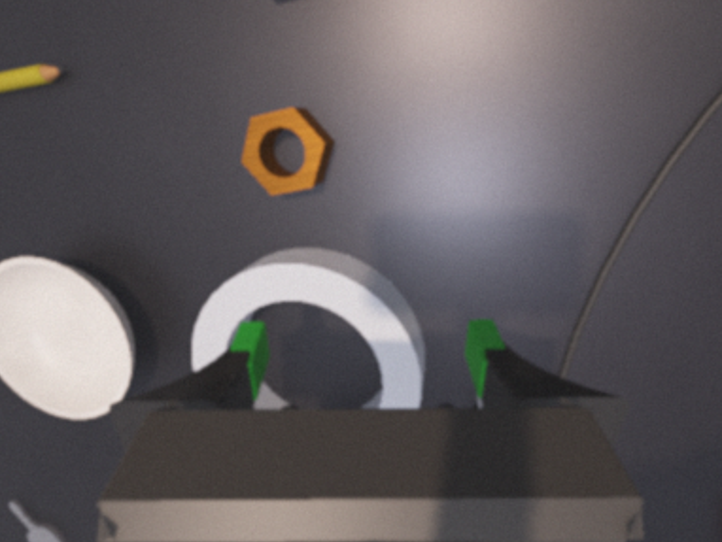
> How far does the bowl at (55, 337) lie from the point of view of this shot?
9.9 inches.
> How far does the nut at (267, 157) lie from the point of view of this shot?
7.3 inches.
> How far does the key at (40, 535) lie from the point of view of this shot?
12.4 inches.
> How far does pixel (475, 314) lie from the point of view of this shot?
7.8 inches.
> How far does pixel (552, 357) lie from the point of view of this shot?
7.8 inches.
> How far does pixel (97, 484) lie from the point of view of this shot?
11.4 inches.
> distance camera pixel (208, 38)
The depth is 7.2 inches.
